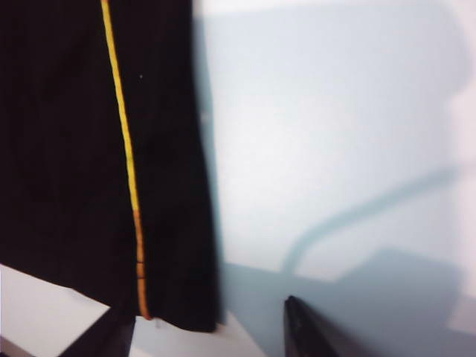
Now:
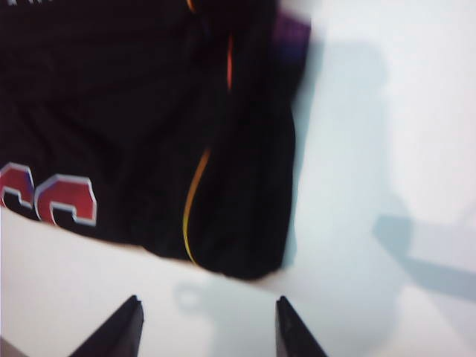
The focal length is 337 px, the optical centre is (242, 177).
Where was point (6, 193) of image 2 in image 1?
out of view
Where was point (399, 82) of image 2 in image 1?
out of view
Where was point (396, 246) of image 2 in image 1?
out of view
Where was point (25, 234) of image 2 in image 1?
out of view
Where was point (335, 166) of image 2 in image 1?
out of view
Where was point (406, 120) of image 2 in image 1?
out of view
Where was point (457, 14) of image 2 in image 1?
out of view
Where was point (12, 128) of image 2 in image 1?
out of view
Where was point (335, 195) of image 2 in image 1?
out of view
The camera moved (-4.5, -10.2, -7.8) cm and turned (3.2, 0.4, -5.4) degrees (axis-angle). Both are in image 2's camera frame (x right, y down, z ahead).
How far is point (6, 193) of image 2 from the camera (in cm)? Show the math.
Same point in image 1: out of view, so can't triangulate
Estimated depth ≈ 32.4 cm
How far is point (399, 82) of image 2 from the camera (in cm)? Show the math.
Same point in image 1: out of view, so can't triangulate
Estimated depth ≈ 16.4 cm
